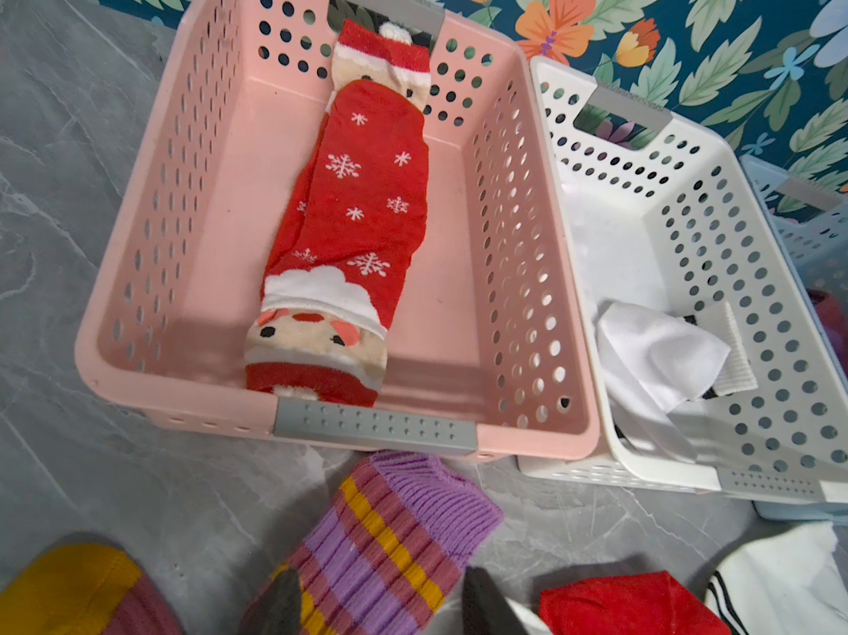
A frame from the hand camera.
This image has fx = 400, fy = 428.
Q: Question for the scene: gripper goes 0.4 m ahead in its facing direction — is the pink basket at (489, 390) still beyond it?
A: no
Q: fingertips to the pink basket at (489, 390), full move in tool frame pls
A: 2.6 in to the right, then 1.9 in down, then 6.5 in forward
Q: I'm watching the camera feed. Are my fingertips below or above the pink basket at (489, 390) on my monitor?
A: below
